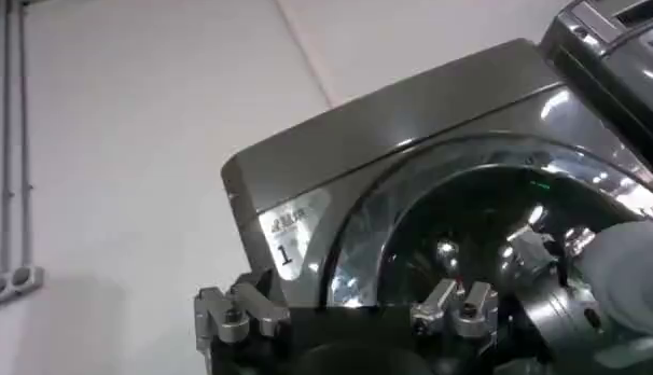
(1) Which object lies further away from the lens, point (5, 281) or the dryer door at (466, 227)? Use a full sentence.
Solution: Of point (5, 281) and the dryer door at (466, 227), the more remote from the camera is point (5, 281).
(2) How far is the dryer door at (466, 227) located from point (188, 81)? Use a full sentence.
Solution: The estimated distance from point (188, 81) to the dryer door at (466, 227) is 1.59 m.
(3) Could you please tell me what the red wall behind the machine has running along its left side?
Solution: The wall is actually white or pale grey rather than red, and it has grey pipes running along its left side.
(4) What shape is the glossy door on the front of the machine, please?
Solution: Round
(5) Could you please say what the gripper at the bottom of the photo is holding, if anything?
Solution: The gripper doesn't appear to be holding anything.
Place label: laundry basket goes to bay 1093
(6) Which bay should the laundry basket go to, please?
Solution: Bay 1093
